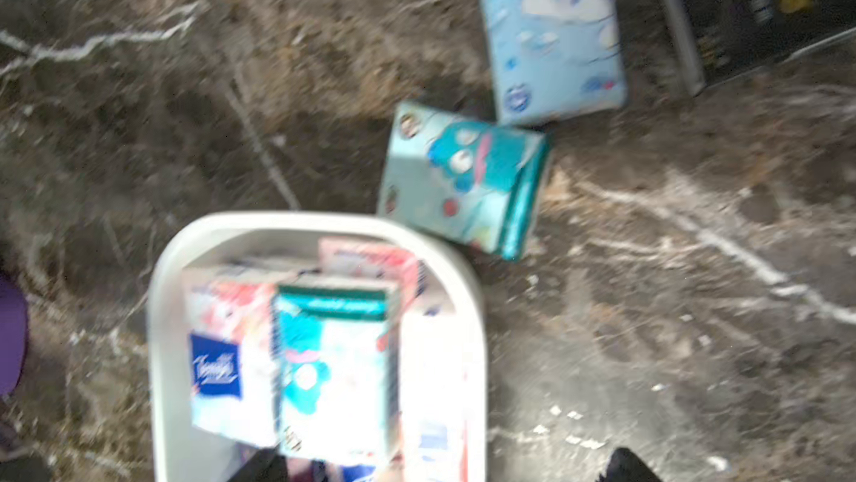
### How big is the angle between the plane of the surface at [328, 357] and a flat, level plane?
~3 degrees

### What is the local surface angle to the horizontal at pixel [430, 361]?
~9 degrees

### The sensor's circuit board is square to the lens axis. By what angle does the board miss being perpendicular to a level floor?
~71 degrees

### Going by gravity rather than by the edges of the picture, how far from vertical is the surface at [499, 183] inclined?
~86 degrees

